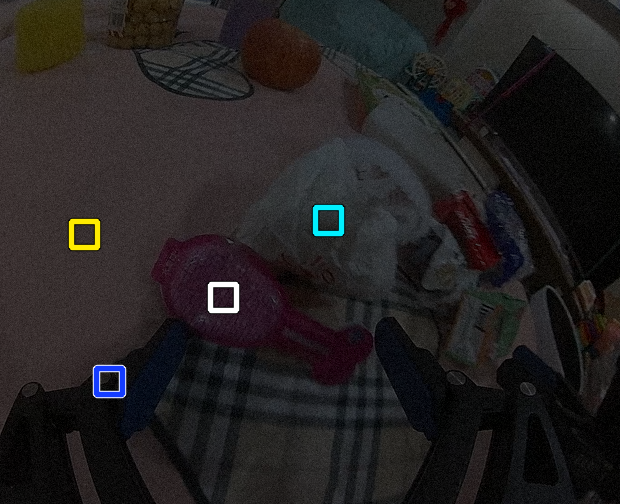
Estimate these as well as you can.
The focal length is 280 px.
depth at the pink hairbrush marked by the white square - 11 centimetres.
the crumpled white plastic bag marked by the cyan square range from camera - 10 centimetres.
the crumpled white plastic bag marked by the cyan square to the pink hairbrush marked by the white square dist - 5 centimetres.
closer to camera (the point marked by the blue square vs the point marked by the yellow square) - The point marked by the blue square.
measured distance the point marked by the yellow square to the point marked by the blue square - 8 centimetres.
